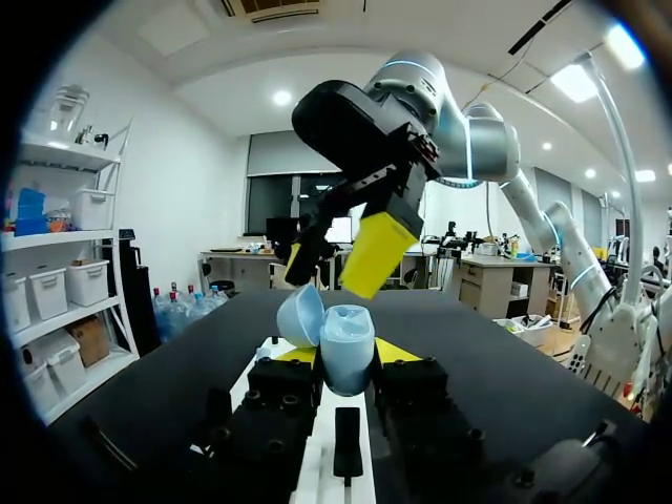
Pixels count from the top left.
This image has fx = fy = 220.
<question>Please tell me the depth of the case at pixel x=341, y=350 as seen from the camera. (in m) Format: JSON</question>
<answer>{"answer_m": 0.093}</answer>
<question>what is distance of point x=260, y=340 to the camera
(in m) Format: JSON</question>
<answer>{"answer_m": 0.357}</answer>
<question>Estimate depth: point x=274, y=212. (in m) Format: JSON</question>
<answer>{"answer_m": 2.945}</answer>
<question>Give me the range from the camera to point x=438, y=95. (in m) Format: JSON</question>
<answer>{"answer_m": 0.187}</answer>
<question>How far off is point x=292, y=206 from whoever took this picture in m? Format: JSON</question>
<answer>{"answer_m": 2.942}</answer>
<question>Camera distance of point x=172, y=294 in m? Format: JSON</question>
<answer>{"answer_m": 1.351}</answer>
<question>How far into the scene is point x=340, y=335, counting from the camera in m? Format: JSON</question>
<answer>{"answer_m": 0.098}</answer>
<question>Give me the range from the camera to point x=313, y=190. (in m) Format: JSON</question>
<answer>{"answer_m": 2.934}</answer>
